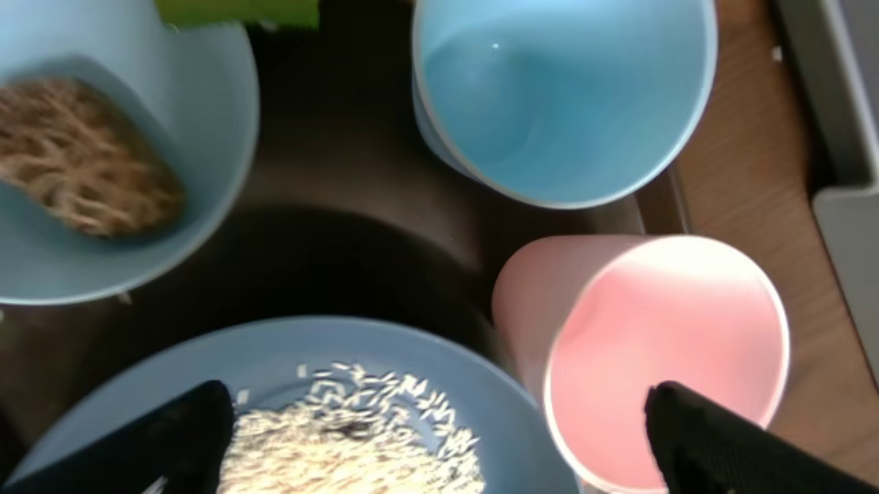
does the tool need to go right to center on the rice seen at (334, 445)
No.
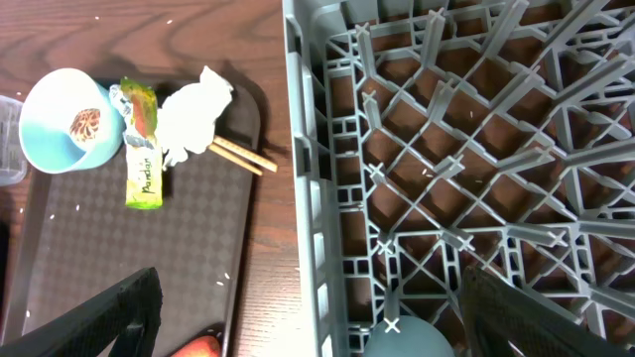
does the tool need to go right to center on the light-blue cup seen at (66, 93)
No.
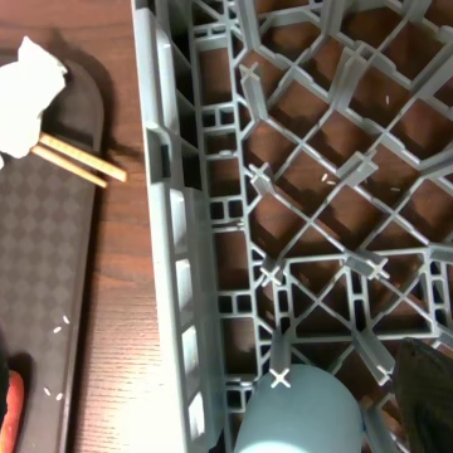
does the tool need to go right to center on the light-blue cup seen at (303, 417)
Yes.
